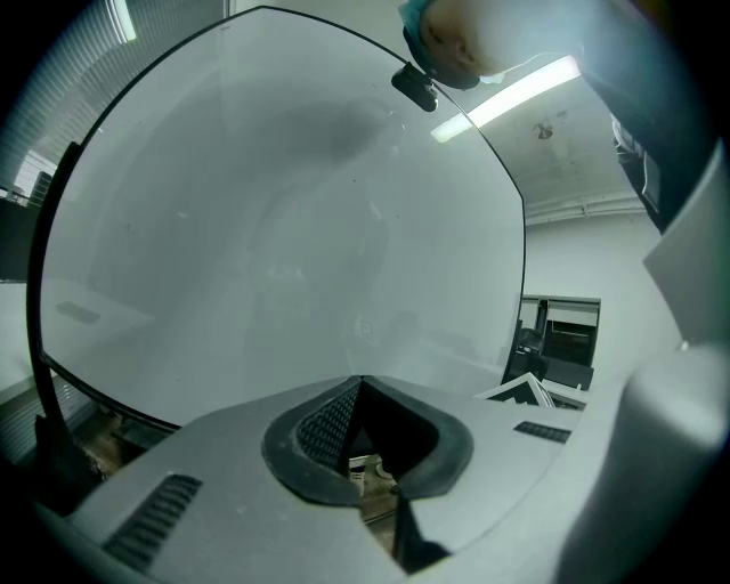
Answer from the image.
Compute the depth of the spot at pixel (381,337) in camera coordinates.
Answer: 21.1 centimeters.
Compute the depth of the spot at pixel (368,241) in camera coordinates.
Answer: 19.4 centimeters.
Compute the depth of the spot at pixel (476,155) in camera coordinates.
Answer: 30.0 centimeters.
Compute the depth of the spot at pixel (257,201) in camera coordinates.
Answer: 14.1 centimeters.
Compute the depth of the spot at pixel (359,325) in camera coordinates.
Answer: 19.6 centimeters.
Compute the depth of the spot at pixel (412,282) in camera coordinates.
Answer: 22.8 centimeters.
